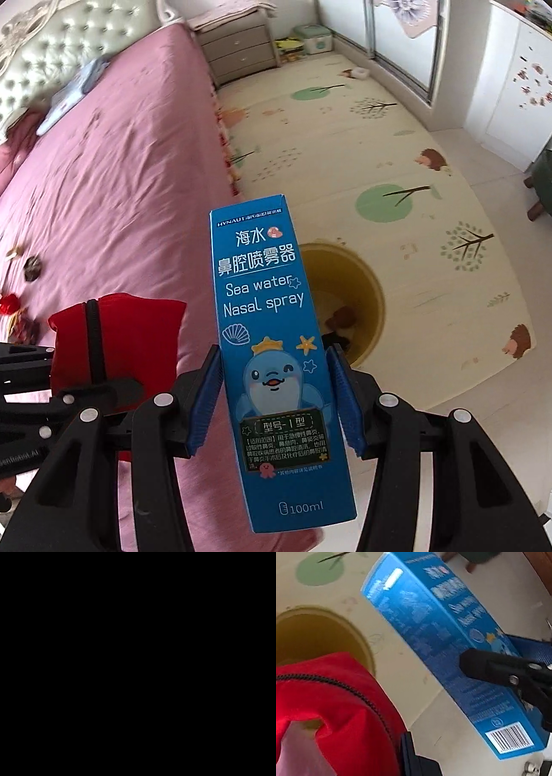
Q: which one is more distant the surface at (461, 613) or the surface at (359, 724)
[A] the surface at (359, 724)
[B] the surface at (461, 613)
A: B
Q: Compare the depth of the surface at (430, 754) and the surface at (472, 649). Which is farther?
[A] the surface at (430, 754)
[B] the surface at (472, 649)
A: A
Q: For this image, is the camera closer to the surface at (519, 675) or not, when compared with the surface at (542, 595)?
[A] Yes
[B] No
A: A
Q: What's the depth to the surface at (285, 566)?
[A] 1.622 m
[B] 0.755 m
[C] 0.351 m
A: B
